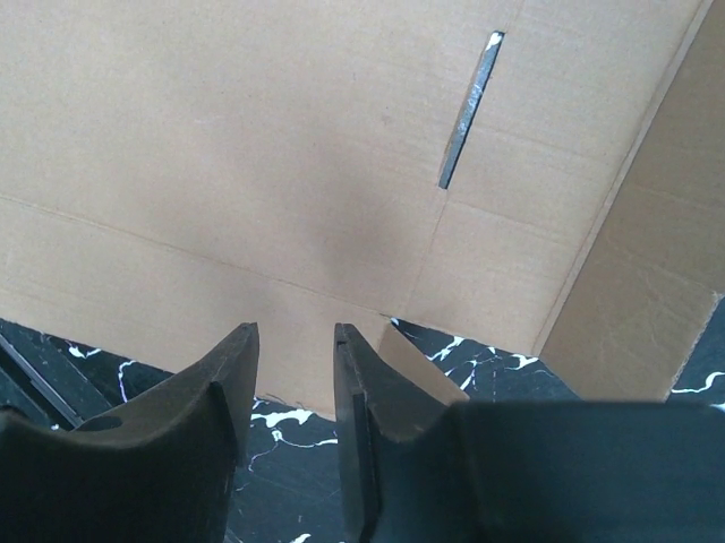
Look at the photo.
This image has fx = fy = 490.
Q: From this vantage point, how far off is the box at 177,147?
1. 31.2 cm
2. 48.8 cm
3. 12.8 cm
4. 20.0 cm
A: 4. 20.0 cm
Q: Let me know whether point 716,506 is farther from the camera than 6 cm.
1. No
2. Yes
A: 1. No
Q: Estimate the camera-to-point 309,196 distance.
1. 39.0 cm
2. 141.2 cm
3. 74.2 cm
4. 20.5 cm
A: 4. 20.5 cm
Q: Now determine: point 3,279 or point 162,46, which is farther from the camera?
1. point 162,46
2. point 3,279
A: 2. point 3,279
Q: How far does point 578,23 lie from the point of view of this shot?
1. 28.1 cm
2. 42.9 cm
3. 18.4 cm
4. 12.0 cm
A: 3. 18.4 cm
